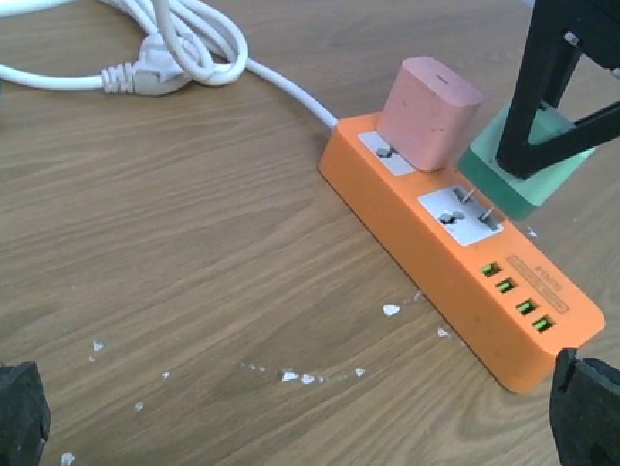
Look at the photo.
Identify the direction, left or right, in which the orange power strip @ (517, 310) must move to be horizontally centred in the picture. left
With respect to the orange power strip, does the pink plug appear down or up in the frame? up
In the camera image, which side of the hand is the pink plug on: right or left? right
